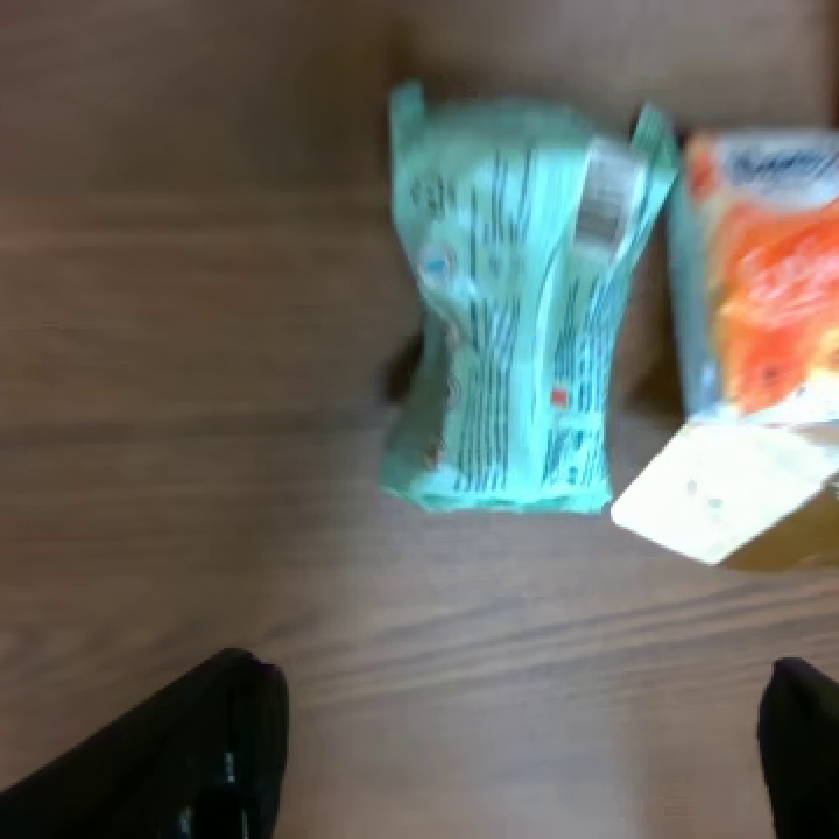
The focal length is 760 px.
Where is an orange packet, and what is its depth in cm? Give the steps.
Pixel: (793, 360)
Endpoints: (764, 131), (797, 422)
Size in the image = √((797 - 764)² + (422 - 131)²) = 293 px
Actual size ≈ 7.5 cm
Depth = focal length · actual size / size in the image = 760 · 7.5 / 293 = 19.5 cm
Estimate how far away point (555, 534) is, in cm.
28.5
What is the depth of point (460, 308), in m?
0.204
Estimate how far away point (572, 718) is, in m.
0.340
